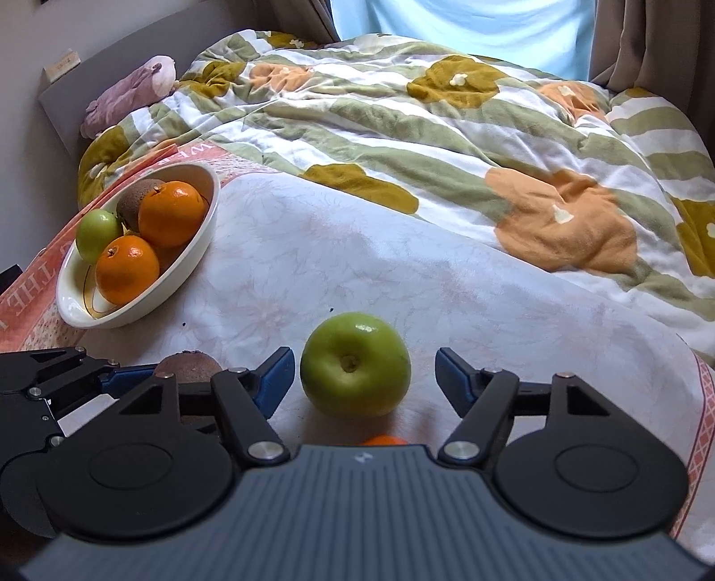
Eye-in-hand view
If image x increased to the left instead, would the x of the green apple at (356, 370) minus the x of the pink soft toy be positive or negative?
negative
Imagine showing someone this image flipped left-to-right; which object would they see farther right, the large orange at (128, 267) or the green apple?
the large orange
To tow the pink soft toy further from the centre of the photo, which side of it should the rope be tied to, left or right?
left
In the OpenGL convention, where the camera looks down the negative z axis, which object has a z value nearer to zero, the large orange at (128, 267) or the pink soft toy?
the large orange
